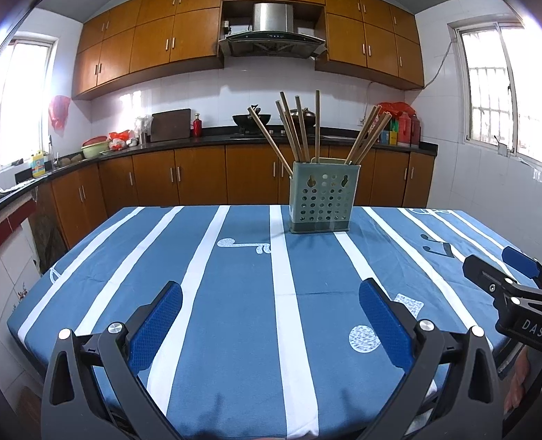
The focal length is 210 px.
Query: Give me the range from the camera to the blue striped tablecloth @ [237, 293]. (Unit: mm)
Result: 267 millimeters
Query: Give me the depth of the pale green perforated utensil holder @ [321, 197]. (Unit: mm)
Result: 401 millimeters
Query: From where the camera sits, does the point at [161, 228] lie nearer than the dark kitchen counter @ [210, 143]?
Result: yep
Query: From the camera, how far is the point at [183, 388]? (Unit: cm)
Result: 13.7 centimeters
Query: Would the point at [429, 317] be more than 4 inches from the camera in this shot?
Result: yep
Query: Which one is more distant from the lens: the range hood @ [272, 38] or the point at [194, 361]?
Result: the range hood @ [272, 38]
